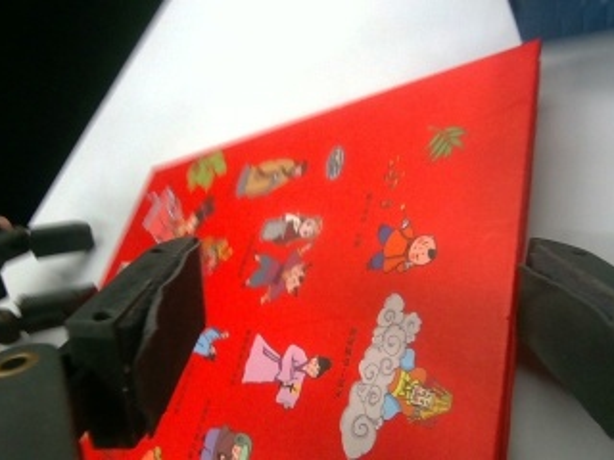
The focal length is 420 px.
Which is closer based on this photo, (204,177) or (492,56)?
(492,56)

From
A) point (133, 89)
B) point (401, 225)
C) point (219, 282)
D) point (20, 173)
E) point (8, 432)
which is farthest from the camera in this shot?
point (20, 173)

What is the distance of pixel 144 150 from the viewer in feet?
1.136

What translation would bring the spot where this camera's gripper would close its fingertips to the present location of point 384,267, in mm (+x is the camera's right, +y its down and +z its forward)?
(9, 4, 6)

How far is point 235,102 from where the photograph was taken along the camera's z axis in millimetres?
282

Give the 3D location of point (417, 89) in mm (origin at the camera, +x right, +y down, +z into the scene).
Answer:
(41, -52, 153)

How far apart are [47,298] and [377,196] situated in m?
0.211

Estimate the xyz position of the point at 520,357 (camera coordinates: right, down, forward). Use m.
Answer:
(0.052, 0.031, 0.099)

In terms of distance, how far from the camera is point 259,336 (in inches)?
5.86

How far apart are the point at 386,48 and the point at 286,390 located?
0.548 ft

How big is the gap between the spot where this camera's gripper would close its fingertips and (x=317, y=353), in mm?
32

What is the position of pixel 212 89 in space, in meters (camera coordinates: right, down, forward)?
(-0.071, -0.106, 0.317)

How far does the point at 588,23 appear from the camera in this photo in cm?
13.0

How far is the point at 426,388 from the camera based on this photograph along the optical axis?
0.298ft

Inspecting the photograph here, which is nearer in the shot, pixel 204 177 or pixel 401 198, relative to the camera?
pixel 401 198

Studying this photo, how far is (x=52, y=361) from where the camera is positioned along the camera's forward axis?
0.204 ft

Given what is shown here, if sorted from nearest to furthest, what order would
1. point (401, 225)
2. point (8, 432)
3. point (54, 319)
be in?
point (8, 432)
point (401, 225)
point (54, 319)

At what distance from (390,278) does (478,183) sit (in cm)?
3.4

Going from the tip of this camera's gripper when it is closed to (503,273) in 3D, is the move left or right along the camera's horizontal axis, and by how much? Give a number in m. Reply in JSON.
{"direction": "right", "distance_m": 0.031}

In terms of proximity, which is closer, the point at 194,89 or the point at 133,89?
the point at 194,89

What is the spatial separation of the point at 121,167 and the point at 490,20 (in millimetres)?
305

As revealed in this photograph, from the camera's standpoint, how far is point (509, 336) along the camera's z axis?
85 millimetres

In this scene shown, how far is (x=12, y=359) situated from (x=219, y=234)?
0.443 ft

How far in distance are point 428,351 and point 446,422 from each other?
0.050ft

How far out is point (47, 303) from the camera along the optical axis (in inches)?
9.69

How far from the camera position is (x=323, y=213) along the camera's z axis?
0.159 meters

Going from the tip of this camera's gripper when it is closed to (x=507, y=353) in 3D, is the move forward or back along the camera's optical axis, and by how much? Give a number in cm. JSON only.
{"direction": "back", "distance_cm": 2.8}
